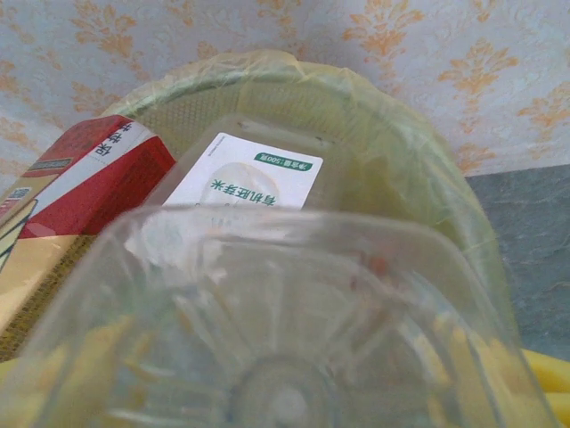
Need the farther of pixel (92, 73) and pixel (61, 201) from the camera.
pixel (92, 73)
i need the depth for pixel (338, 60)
29.2 centimeters
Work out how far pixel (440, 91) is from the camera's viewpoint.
31.3 centimeters
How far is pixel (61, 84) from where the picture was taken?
33.4 centimeters
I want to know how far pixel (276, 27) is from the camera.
27.0 centimeters
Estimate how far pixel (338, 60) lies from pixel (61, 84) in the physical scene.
26.7 centimeters
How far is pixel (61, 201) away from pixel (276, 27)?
20.3 centimeters
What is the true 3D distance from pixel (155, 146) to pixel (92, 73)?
19.6 centimeters
